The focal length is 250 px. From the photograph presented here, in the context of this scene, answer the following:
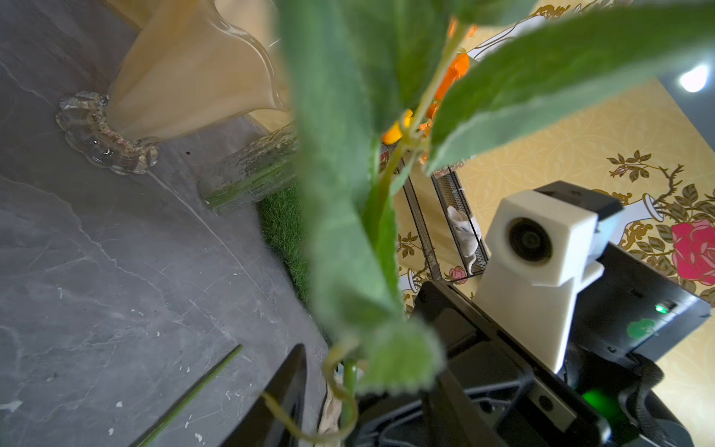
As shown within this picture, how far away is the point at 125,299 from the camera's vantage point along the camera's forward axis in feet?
0.831

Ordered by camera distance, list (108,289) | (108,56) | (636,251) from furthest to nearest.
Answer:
(636,251) > (108,56) > (108,289)

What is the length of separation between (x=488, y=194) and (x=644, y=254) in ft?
1.186

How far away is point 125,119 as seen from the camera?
0.833 ft

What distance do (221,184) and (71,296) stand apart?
194mm

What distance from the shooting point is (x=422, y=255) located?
744 mm

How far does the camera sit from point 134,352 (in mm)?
245

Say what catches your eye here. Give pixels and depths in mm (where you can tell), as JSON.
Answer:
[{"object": "cream vase", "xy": [186, 78], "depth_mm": 214}, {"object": "clear vase", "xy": [252, 177]}]

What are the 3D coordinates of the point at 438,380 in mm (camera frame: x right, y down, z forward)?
(23, 45, 73)

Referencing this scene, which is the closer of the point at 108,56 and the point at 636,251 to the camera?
the point at 108,56

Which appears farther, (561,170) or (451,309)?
(561,170)

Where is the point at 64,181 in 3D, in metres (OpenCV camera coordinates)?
(-0.284, -0.032, 0.240)

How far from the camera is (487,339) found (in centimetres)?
12.9

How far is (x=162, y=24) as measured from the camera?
0.206 meters

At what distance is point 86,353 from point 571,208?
0.362 m

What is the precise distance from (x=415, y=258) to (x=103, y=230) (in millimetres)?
666

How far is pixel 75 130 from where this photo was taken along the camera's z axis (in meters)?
0.257

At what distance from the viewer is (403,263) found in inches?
30.14
